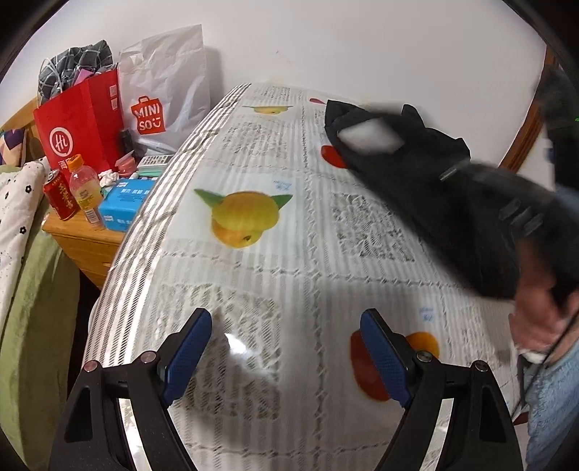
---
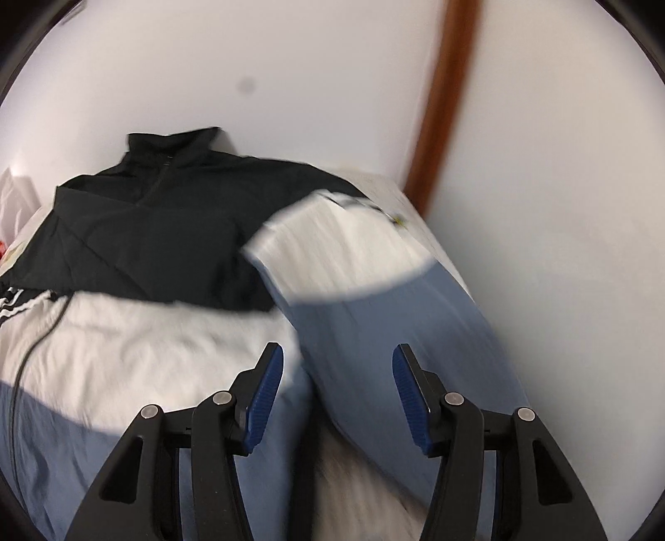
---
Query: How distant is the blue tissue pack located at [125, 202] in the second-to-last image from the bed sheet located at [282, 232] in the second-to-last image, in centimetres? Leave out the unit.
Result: 30.4
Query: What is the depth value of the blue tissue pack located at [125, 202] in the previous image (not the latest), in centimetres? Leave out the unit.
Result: 29.8
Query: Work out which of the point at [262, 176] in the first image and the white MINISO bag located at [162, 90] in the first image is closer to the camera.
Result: point at [262, 176] in the first image
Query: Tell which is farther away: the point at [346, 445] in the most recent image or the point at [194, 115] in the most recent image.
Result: point at [194, 115] in the most recent image
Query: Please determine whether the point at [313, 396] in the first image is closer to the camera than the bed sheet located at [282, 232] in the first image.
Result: Yep
